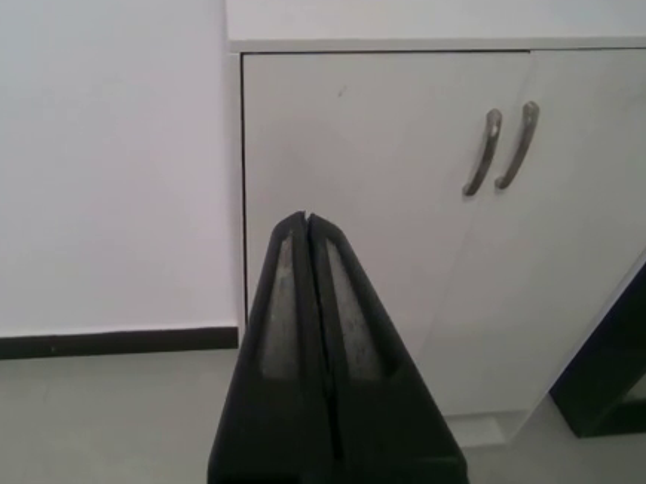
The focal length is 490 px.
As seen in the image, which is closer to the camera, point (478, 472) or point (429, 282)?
point (429, 282)

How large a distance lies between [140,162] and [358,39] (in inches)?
16.54

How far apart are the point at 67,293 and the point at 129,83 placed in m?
0.406

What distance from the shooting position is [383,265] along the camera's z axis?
0.505 meters

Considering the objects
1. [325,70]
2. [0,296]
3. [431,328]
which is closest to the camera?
[325,70]

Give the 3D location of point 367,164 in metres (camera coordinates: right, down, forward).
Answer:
(0.035, -0.066, 0.418)

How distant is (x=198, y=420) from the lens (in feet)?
2.758

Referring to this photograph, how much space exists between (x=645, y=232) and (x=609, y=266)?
51 mm

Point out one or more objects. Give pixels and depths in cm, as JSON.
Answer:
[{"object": "handles", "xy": [487, 152], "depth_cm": 42.2}, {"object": "cabinet", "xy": [388, 201], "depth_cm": 45.0}]

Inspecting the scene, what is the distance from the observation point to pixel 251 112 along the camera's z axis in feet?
1.191

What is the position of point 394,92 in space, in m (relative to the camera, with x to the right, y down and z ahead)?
(0.052, -0.113, 0.379)

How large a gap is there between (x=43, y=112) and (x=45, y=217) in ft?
0.573

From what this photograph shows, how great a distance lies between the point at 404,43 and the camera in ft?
1.161

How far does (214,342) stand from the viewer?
0.930m

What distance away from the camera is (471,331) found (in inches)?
24.44

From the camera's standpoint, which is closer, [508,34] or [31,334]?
[508,34]

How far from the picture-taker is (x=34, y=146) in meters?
0.611

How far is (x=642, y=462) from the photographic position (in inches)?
36.21
